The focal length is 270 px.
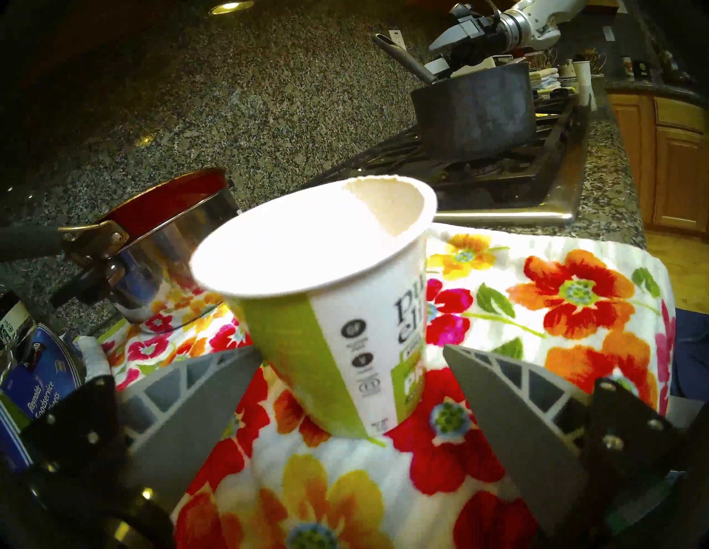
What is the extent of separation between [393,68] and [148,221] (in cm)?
93.4

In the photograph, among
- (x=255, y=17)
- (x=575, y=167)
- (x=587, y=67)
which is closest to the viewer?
(x=575, y=167)

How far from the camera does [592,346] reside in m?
0.109

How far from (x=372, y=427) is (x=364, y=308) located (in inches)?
2.81

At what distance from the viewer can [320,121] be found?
0.664 m

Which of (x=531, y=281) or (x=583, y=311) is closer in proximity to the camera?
(x=583, y=311)

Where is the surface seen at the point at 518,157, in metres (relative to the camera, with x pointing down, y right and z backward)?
(-0.134, 0.186, -0.281)

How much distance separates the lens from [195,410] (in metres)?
0.068

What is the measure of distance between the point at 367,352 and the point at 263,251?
0.060 metres

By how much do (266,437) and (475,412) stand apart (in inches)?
4.14

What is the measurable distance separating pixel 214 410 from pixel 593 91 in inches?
49.78

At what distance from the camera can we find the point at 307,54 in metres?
0.603

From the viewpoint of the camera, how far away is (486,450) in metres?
0.094

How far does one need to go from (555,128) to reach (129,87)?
69.0 centimetres

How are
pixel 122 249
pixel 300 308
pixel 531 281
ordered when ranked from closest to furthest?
pixel 300 308
pixel 531 281
pixel 122 249

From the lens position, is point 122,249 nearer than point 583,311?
No

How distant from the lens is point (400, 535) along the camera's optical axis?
79 millimetres

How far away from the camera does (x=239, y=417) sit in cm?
14.8

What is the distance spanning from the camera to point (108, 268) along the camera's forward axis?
8.27 inches

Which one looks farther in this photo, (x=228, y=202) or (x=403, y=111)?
(x=403, y=111)

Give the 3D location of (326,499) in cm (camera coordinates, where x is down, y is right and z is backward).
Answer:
(9.1, -1.1, -9.9)

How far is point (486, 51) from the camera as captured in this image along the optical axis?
1.303ft

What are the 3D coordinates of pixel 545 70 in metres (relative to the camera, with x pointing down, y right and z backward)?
(-0.830, 0.775, -0.880)
